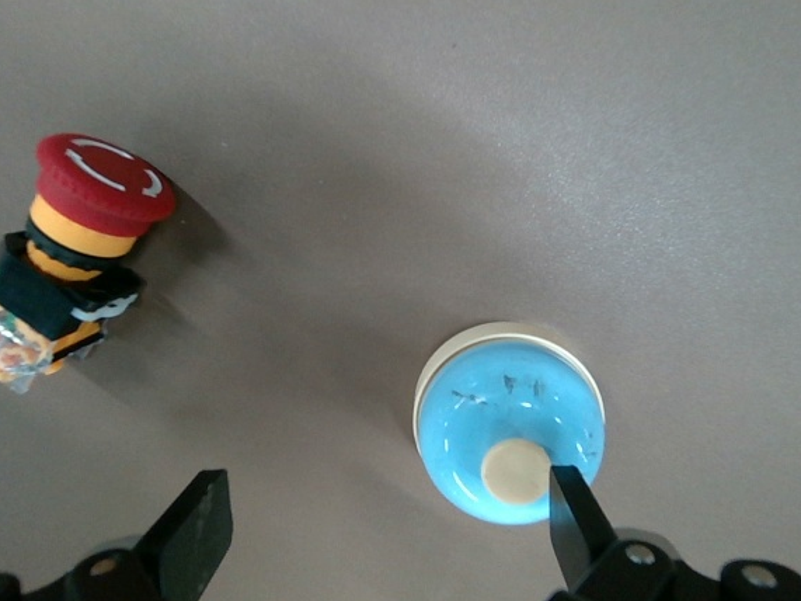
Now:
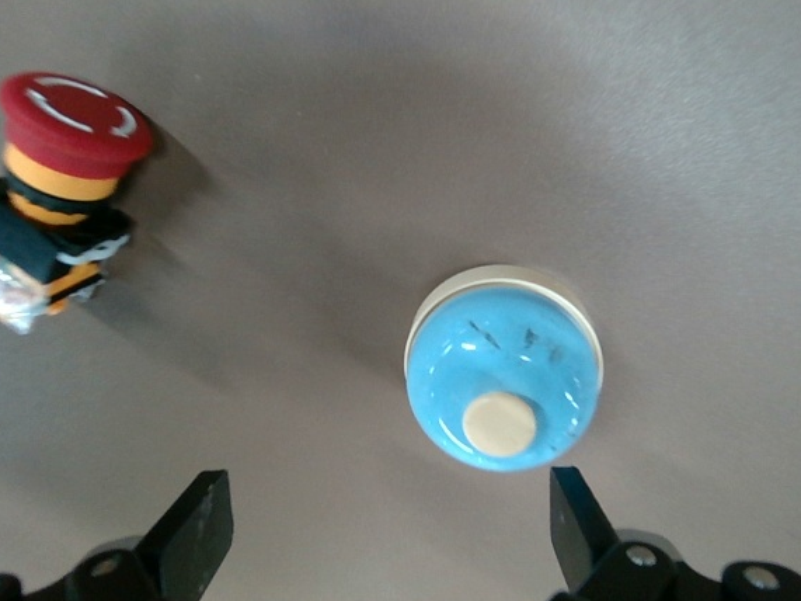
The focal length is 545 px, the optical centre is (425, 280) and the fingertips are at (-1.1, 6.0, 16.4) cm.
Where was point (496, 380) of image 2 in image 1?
[509, 427]
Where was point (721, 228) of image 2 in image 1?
[705, 295]
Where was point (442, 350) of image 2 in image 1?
[455, 402]
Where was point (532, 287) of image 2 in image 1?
[537, 341]
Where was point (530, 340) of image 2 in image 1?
[539, 389]
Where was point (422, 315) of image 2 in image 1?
[432, 370]
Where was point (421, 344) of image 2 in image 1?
[433, 398]
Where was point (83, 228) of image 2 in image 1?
[96, 285]
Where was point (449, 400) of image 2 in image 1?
[465, 451]
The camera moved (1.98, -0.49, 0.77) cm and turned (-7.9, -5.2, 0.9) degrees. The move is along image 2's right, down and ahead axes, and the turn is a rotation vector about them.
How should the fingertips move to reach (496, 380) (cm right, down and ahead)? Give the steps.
Match in image 1: (509, 427)
Lens distortion: small
Without the rotation = (509, 427) rotated by (7.9, 5.2, -0.9) degrees = (559, 349)
Disparity in x = 559 - 496 = 63 px
Pixels from centre = 559 - 425 = 134 px
Depth = (focal length × move right - pixels from centre × move ahead) / disparity = (545 × 1.98 - 134 × 0.77) / 63 = (1079.1 - 103.18) / 63 = 975.92 / 63 = 15.5 cm
Right of the camera = (x - centre x) × depth / focal length = (496 - 425) × 15.5 / 545 = 2.0 cm
Down from the camera = (y - centre y) × depth / focal length = (380 - 280) × 15.5 / 545 = 2.8 cm
From the fingertips = (right, down, depth) - fingertips = (2.0, 2.8, 15.5) - (-1.1, 6.0, 16.4) = (3.1, -3.2, -0.9) cm
Would the fingertips close on that exact spot? no
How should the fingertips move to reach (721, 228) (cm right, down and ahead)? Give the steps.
Match in image 1: (705, 295)
Lens distortion: small
Without the rotation = (705, 295) rotated by (7.9, 5.2, -0.9) degrees = (773, 213)
Disparity in x = 773 - 721 = 52 px
Pixels from centre = 773 - 425 = 348 px
Depth = (focal length × move right - pixels from centre × move ahead) / disparity = (545 × 1.98 - 348 × 0.77) / 52 = (1079.1 - 267.96) / 52 = 811.14 / 52 = 15.6 cm
Right of the camera = (x - centre x) × depth / focal length = (721 - 425) × 15.6 / 545 = 8.5 cm
Down from the camera = (y - centre y) × depth / focal length = (228 - 280) × 15.6 / 545 = -1.5 cm
From the fingertips = (right, down, depth) - fingertips = (8.5, -1.5, 15.6) - (-1.1, 6.0, 16.4) = (9.6, -7.5, -0.8) cm
Would the fingertips close on that exact spot? no
